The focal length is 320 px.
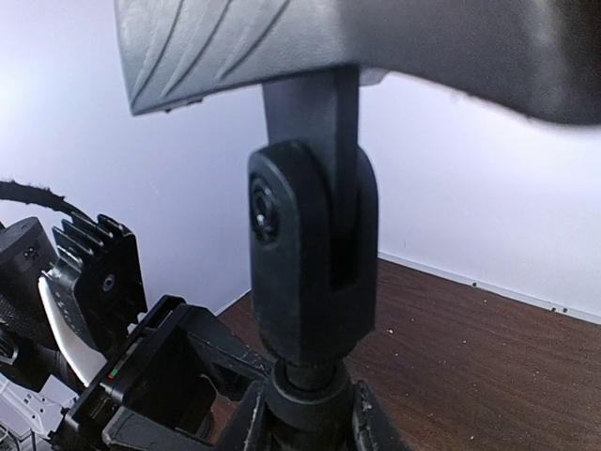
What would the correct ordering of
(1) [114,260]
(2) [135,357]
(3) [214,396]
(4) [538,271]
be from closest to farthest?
(1) [114,260]
(2) [135,357]
(3) [214,396]
(4) [538,271]

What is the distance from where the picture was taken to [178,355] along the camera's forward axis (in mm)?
153

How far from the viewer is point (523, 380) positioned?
0.375 meters

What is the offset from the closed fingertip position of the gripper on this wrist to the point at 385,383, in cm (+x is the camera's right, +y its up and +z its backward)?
(12.8, -20.4, -36.8)

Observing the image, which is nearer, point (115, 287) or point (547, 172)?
point (115, 287)

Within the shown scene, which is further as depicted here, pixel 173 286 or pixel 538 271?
pixel 173 286

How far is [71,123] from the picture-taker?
467mm

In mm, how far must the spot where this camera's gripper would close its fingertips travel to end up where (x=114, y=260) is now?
81

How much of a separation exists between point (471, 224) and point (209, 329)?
1.813 feet

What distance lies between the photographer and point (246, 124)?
29.51 inches

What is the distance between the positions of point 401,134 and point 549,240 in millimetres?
344

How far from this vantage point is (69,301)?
87 mm

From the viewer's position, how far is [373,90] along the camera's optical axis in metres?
0.577

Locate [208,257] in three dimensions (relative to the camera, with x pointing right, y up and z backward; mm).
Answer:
(-231, -82, -740)

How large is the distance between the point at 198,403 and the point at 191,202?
577 millimetres

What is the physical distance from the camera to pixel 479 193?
1.699 feet

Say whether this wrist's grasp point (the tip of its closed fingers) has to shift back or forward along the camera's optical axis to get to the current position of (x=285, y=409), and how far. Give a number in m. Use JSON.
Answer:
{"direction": "back", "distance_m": 0.025}

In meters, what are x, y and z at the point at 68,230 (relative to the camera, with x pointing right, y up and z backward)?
(-0.086, -0.003, -0.093)

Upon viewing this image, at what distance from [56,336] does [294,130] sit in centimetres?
14.1

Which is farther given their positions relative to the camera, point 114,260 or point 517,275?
point 517,275

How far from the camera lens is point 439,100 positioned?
490 millimetres

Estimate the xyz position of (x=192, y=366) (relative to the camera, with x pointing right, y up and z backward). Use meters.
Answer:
(-0.065, -0.082, -0.163)

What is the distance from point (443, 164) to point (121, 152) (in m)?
0.623

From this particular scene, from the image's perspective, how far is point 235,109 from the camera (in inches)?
28.35

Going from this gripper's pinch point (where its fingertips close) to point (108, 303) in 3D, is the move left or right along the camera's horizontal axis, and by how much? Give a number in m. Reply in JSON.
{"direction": "left", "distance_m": 0.075}

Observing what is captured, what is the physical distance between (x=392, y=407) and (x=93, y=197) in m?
0.647

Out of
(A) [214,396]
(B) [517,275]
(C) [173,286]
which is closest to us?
(A) [214,396]
